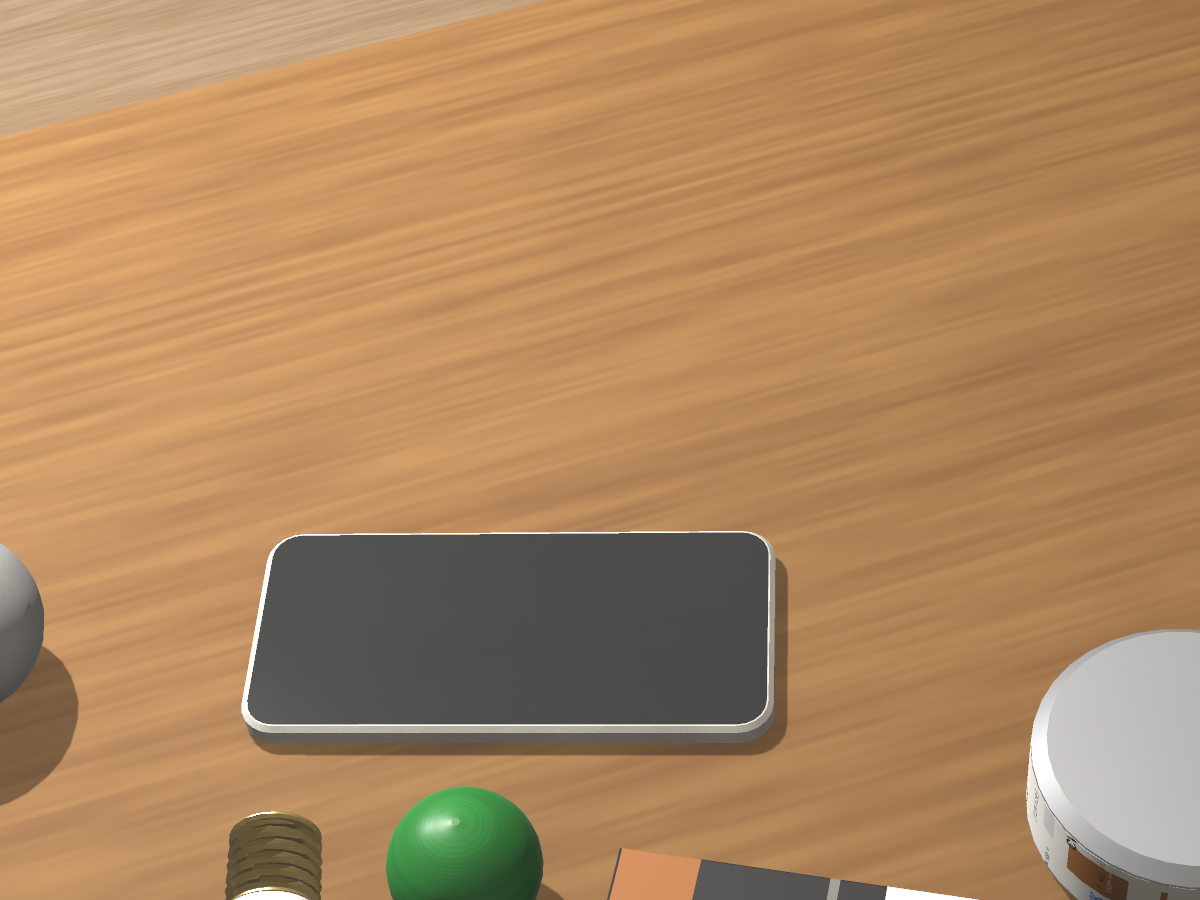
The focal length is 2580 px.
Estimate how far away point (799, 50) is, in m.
0.955
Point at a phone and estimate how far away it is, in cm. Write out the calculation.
Location: (515, 638)
Endpoints: (254, 636), (774, 636)
Size in the image = 774 − 254 = 520 px
Physical size ≈ 15.7 cm
Distance from the camera = focal length × physical size ÷ size in the image = 2580 × 15.7 ÷ 520 = 77.9 cm
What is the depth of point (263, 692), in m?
0.764
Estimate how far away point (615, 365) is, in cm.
85.4
